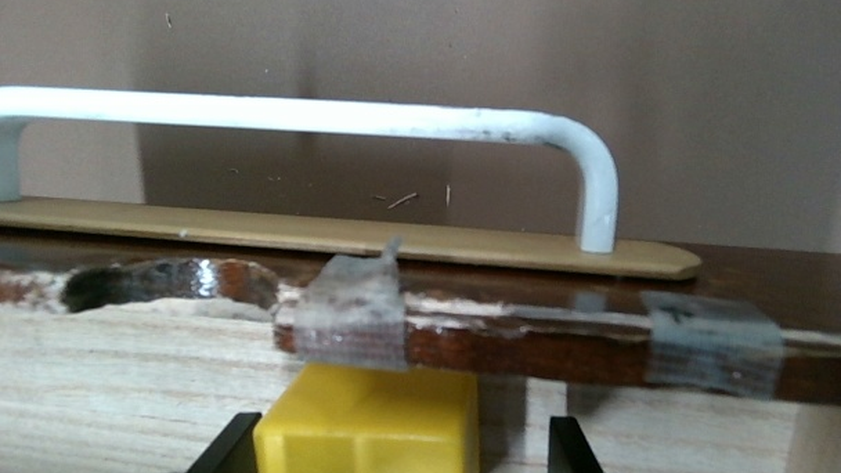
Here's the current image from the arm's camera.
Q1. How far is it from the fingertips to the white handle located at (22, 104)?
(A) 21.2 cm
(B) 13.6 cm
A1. B

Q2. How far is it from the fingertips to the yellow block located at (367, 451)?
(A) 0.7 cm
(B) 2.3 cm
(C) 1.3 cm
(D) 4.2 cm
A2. D

